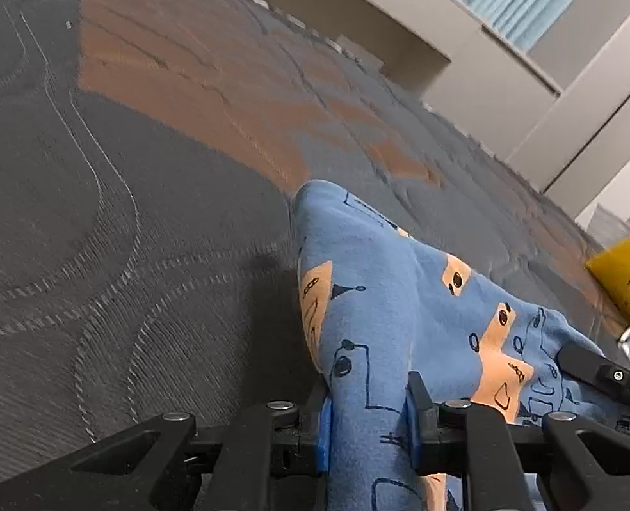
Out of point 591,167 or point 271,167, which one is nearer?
point 271,167

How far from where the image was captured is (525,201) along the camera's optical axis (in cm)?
109.6

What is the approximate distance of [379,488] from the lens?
4.34 inches

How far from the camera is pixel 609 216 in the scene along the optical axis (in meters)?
1.523

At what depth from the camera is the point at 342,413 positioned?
0.125 m

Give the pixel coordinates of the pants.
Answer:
(401, 314)

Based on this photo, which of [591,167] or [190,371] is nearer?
[190,371]

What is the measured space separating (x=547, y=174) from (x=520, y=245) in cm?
143.2

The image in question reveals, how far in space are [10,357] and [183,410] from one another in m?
0.077

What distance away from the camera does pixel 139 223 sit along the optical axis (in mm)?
262

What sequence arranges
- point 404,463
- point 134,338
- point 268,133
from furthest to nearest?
point 268,133
point 134,338
point 404,463

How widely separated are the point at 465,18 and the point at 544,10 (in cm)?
73.1

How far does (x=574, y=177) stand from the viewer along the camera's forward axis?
1.947 metres

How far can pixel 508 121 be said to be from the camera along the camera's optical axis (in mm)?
1790

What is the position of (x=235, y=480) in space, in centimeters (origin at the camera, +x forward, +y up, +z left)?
(7.4, -3.8, 1.4)

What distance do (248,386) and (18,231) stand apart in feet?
0.450

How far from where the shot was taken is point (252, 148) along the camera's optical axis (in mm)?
419

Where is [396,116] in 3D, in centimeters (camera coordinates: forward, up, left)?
(88.8, 27.0, -15.3)
